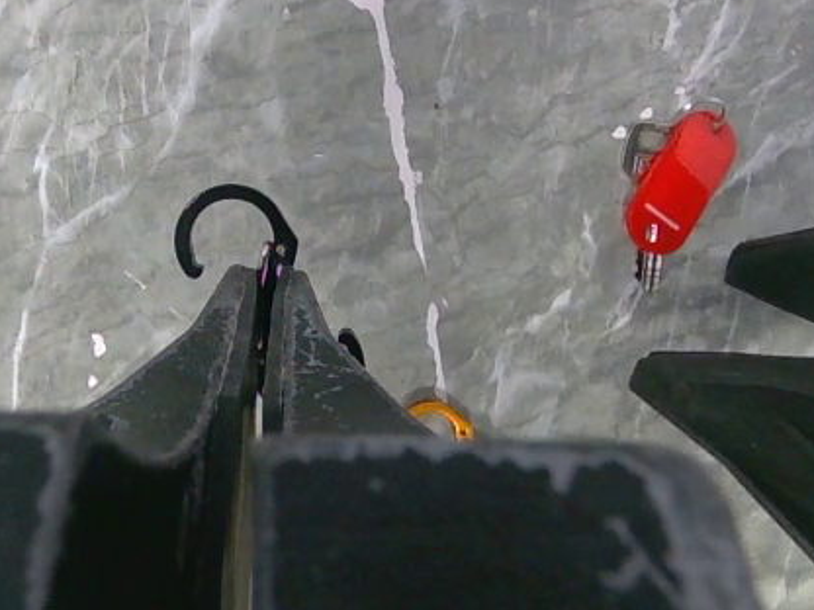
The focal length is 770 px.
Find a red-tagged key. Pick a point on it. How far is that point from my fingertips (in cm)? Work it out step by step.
Where the fingertips would meet: at (311, 289), depth ≈ 14.9 cm
Red-tagged key: at (687, 169), depth ≈ 23.2 cm
Ahead = object depth - fingertip depth = 23.2 - 14.9 = 8.3 cm
Right of the fingertips ≈ 11.5 cm
Down from the fingertips ≈ -2.6 cm
Distance = √(ahead² + right² + down²) = √(8.3² + 11.5² + (-2.6)²) = 14.4 cm
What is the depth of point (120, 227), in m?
0.230
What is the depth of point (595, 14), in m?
0.241
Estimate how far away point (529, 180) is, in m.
0.239
